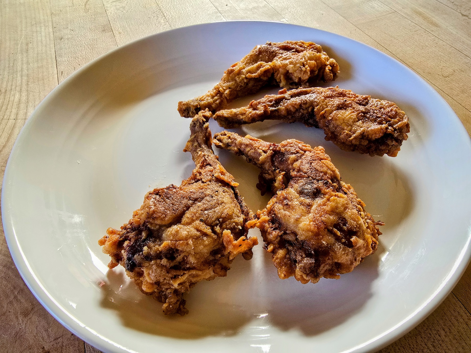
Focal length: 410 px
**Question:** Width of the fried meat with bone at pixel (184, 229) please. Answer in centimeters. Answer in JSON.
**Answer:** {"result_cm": 8.0}

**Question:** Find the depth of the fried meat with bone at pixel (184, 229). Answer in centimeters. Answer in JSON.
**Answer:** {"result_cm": 21.8}

